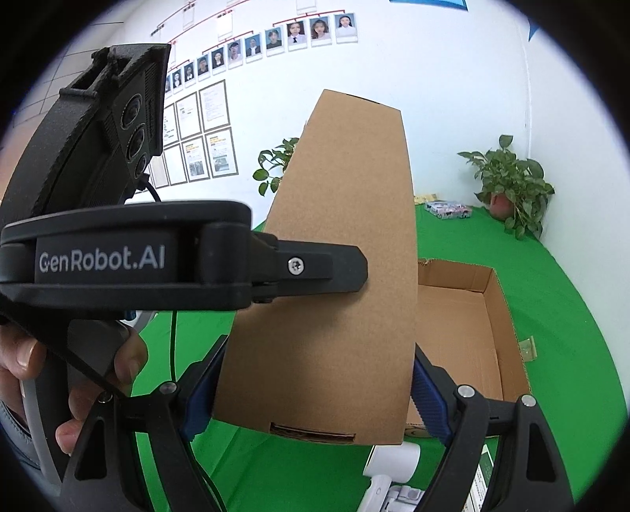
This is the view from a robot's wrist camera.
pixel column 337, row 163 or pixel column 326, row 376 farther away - pixel column 337, row 163
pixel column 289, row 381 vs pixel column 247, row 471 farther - pixel column 247, row 471
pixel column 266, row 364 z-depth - 3.7 inches
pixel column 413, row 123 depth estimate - 35.8 inches
